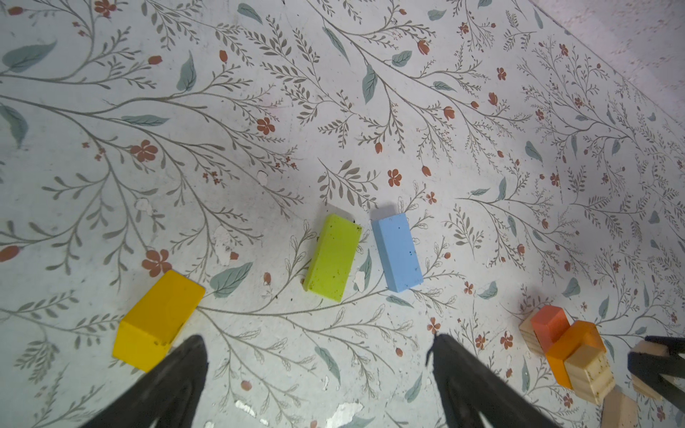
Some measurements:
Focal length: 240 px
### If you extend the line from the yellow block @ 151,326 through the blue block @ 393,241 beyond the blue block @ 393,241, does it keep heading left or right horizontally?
Right.

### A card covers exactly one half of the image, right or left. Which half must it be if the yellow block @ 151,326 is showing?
Right.

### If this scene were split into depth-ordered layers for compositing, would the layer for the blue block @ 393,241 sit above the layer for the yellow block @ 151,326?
No.

